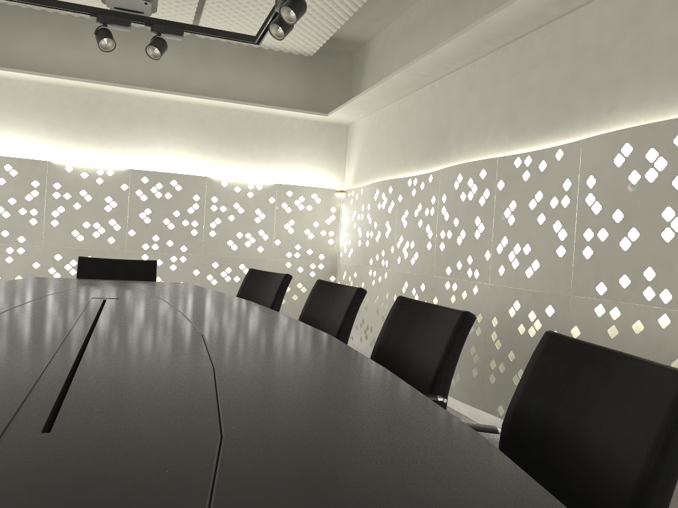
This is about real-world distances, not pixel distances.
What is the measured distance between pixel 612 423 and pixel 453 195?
2.55 meters

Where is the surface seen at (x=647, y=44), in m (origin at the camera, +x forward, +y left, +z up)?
(2.24, -1.17, 0.80)

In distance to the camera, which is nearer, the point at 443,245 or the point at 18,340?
the point at 18,340

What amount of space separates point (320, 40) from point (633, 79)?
9.26 ft

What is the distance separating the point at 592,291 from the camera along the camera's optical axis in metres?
2.35

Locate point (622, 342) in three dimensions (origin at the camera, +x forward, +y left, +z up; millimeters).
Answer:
(2195, -1058, -333)

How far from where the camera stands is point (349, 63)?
17.7 feet

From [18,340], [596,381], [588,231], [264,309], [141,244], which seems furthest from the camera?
[141,244]

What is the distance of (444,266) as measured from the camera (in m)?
3.47

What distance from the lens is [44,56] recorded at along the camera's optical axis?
4561 millimetres

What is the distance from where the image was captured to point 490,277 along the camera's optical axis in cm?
300

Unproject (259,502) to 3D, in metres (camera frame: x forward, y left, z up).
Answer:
(0.55, 0.07, -0.23)

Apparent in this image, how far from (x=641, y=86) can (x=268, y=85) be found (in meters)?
3.50

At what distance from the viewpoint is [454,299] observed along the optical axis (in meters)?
3.46

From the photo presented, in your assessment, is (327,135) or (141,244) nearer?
(141,244)

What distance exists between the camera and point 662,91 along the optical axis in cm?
216

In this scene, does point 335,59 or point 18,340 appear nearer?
point 18,340

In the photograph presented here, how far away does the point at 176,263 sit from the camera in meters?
4.81

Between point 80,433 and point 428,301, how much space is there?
119 inches

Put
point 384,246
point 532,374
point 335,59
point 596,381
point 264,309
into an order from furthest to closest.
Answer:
point 335,59, point 384,246, point 264,309, point 532,374, point 596,381

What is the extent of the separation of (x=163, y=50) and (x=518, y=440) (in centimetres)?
291

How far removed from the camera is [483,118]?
10.8 feet

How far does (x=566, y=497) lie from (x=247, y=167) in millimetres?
4447
